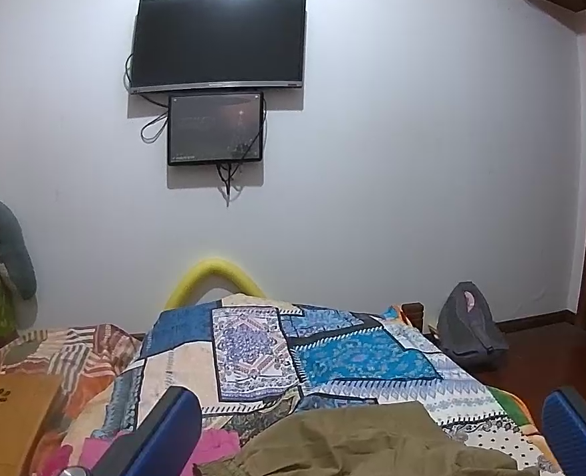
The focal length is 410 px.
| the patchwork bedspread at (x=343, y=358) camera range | 0.8 metres. |
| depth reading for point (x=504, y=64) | 1.9 metres. |
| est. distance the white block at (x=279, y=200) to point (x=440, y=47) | No white block in view. |
